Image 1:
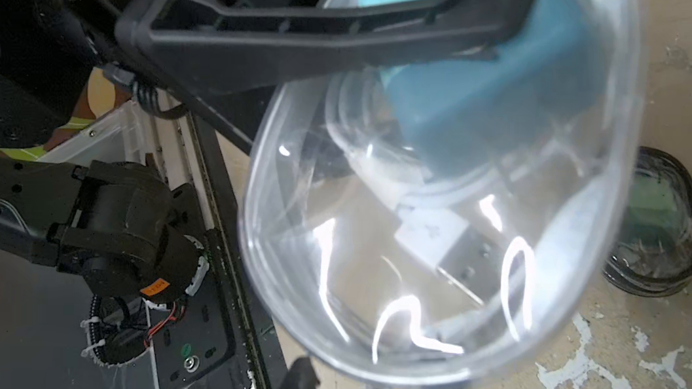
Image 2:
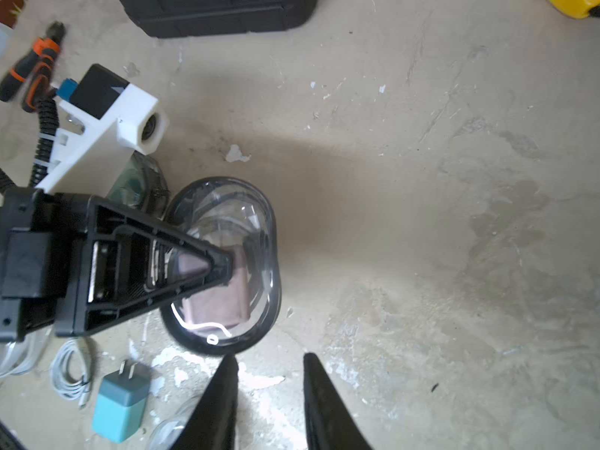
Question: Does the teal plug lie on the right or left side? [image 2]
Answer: Left

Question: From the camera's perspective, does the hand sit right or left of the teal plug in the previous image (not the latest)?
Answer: Left

